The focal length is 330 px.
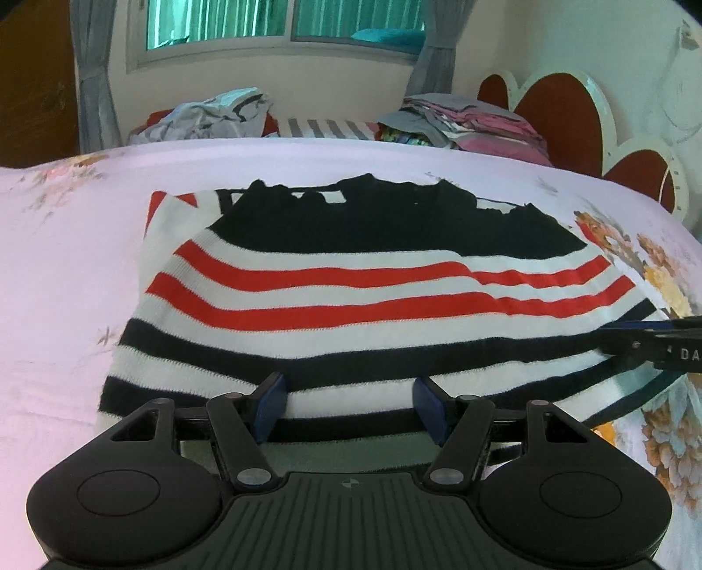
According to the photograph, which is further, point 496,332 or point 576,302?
point 576,302

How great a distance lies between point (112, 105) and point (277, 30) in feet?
3.15

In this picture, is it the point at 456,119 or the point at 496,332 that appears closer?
the point at 496,332

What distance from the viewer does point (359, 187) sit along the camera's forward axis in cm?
32.6

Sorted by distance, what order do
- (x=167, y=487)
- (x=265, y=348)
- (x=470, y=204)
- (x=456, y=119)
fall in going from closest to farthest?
(x=167, y=487)
(x=265, y=348)
(x=470, y=204)
(x=456, y=119)

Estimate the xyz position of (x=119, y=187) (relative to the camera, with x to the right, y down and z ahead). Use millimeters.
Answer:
(-268, -133, 294)

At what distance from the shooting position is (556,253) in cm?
28.0

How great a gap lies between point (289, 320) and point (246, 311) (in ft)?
0.09

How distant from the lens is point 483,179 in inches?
16.50

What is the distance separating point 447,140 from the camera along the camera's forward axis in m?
0.92

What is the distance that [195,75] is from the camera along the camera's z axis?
4.037ft

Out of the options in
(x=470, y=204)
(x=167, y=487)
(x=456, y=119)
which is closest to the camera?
(x=167, y=487)

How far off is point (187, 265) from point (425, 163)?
1.167 feet

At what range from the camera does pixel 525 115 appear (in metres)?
1.23

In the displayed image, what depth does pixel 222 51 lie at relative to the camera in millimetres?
1199

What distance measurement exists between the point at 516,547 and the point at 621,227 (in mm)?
604

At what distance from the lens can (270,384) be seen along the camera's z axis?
127 mm

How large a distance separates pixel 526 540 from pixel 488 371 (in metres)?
0.14

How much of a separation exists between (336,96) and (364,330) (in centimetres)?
172.7

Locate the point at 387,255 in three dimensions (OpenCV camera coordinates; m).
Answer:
(0.027, -0.033, 0.233)

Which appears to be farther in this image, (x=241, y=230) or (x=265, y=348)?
(x=241, y=230)

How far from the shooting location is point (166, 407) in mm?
85

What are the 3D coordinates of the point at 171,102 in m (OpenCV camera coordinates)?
(-0.922, -1.030, 1.278)
